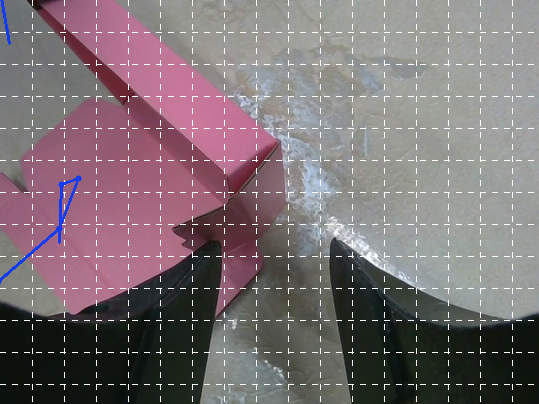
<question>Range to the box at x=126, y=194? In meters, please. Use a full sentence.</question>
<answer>The distance from the camera to the box at x=126, y=194 is 0.205 m.</answer>
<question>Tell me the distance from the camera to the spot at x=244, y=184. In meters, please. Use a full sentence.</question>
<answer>The distance between the lens and the spot at x=244, y=184 is 0.113 m.</answer>
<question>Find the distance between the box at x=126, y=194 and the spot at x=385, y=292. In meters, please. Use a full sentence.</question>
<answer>The vector from the box at x=126, y=194 to the spot at x=385, y=292 has a length of 0.173 m.</answer>
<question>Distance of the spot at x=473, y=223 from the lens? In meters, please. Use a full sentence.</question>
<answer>The distance between the lens and the spot at x=473, y=223 is 0.177 m.</answer>
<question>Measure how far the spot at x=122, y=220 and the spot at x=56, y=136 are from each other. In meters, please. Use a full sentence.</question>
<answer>As the crow flies, the spot at x=122, y=220 to the spot at x=56, y=136 is 0.079 m.</answer>
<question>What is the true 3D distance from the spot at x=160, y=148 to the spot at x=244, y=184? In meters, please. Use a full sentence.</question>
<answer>The straight-line distance between the spot at x=160, y=148 and the spot at x=244, y=184 is 0.117 m.</answer>
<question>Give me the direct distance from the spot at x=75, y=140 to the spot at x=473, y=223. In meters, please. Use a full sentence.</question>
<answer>The spot at x=75, y=140 and the spot at x=473, y=223 are 0.248 m apart.</answer>
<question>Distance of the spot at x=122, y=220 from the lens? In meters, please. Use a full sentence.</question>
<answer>The z-distance from the camera to the spot at x=122, y=220 is 0.202 m.</answer>
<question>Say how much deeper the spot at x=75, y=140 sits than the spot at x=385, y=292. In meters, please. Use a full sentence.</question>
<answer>Relative to the spot at x=385, y=292, the spot at x=75, y=140 is further back by 0.131 m.</answer>
